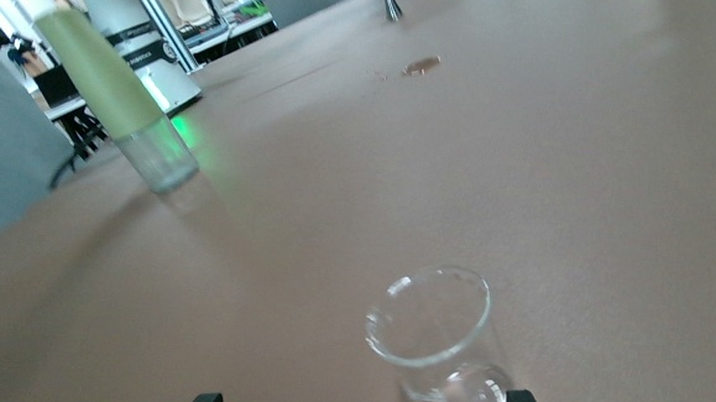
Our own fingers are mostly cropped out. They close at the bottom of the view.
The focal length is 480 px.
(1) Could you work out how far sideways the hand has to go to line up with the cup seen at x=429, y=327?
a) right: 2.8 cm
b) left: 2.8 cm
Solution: a
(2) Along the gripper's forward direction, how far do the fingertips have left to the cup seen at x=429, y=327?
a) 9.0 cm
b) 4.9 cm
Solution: a
